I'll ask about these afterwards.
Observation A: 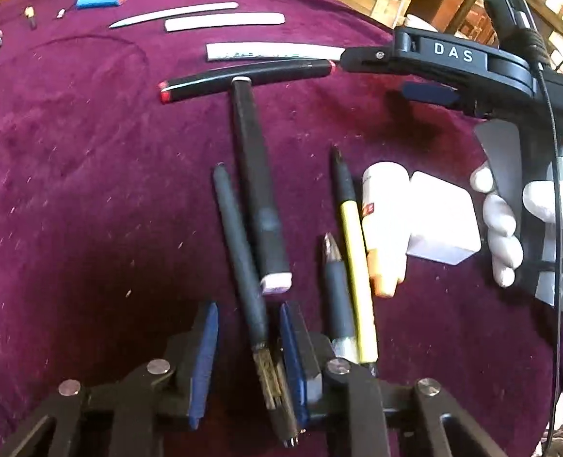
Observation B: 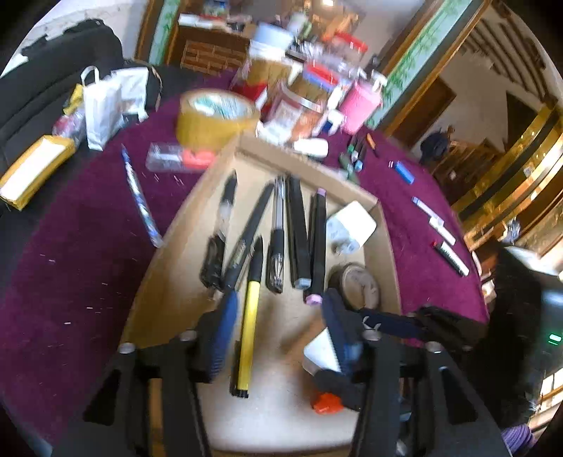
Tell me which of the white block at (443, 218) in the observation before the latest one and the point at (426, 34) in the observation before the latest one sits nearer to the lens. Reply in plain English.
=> Checking the white block at (443, 218) in the observation before the latest one against the point at (426, 34) in the observation before the latest one, the one with less depth is the point at (426, 34) in the observation before the latest one.
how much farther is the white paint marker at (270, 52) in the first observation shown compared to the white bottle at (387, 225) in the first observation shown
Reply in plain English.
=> Along the viewing axis, the white paint marker at (270, 52) in the first observation shown lies beyond the white bottle at (387, 225) in the first observation shown by 7.7 centimetres.
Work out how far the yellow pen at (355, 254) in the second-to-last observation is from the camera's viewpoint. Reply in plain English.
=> The camera sees the yellow pen at (355, 254) in the second-to-last observation at a depth of 14.6 centimetres.
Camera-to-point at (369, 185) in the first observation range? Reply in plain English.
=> The image puts the point at (369, 185) in the first observation at a depth of 15.5 centimetres.
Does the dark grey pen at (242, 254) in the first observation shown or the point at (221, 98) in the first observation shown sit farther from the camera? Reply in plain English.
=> Between the dark grey pen at (242, 254) in the first observation shown and the point at (221, 98) in the first observation shown, the greater distance from the camera belongs to the point at (221, 98) in the first observation shown.
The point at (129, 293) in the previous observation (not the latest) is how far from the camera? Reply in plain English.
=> The camera sees the point at (129, 293) in the previous observation (not the latest) at a depth of 12.1 centimetres.
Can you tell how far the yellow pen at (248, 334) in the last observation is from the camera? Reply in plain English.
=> The scene depth at the yellow pen at (248, 334) in the last observation is 14.4 centimetres.
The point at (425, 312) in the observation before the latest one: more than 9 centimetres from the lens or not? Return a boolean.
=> true
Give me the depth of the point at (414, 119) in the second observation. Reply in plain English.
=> The scene depth at the point at (414, 119) in the second observation is 373.8 centimetres.
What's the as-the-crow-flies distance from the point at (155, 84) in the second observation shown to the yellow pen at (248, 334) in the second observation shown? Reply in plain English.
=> The 3D distance between the point at (155, 84) in the second observation shown and the yellow pen at (248, 334) in the second observation shown comes to 113.2 centimetres.
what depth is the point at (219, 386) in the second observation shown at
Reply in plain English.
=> From the look of it, the point at (219, 386) in the second observation shown is 12.0 centimetres from the camera.
